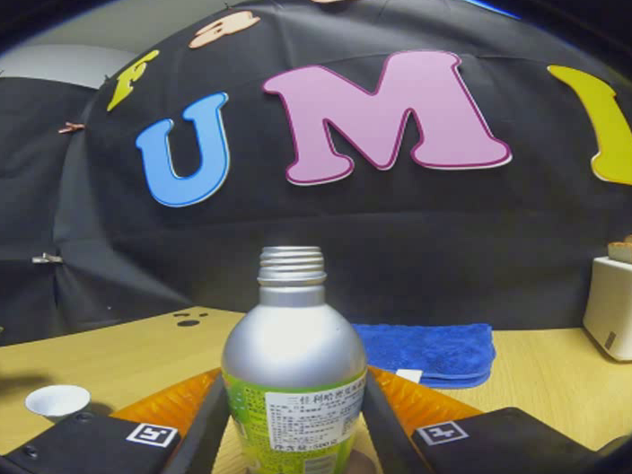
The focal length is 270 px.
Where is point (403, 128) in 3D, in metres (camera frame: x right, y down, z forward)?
(0.145, -0.208, 0.392)

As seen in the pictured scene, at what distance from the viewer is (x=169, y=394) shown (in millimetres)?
89

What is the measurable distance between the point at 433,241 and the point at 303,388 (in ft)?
1.304

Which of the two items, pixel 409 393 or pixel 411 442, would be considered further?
pixel 409 393

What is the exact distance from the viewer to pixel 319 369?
3.57 inches

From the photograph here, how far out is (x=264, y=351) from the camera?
0.094 meters

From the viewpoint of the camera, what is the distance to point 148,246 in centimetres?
61.6

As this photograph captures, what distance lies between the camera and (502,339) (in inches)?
13.18

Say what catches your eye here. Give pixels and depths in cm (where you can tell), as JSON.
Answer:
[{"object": "white cup", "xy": [57, 400]}, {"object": "pale wood-grain table", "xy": [150, 349], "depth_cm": 39.3}, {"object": "water bottle", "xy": [294, 376]}]

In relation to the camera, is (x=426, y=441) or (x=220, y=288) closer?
(x=426, y=441)

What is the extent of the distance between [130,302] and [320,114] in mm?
703

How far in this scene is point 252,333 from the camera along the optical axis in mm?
101

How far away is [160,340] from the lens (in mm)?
442

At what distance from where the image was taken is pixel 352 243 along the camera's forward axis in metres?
0.474

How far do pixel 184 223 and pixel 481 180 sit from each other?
0.612m

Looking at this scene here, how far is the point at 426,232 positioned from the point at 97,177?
30.59 inches

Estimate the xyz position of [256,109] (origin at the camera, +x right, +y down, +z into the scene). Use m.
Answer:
(-0.108, -0.292, 0.467)

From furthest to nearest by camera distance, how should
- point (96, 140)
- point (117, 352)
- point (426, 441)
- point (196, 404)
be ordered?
point (96, 140) > point (117, 352) > point (196, 404) > point (426, 441)
